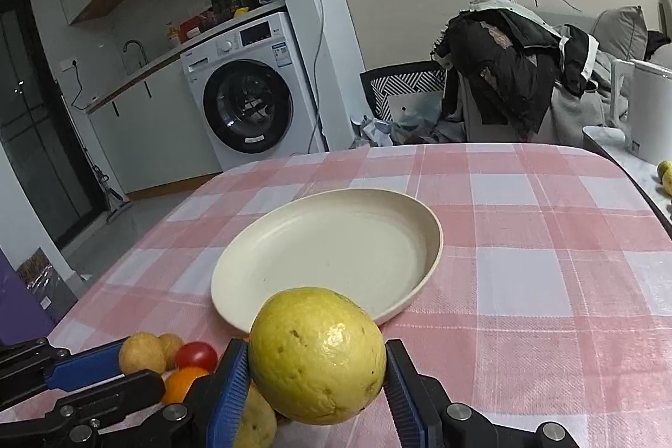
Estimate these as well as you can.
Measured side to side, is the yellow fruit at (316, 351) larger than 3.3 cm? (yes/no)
yes

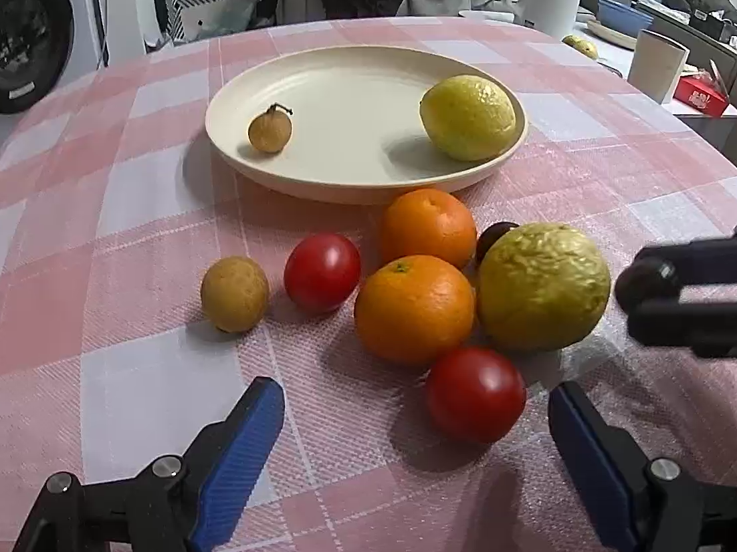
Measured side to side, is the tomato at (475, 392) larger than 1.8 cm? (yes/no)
yes

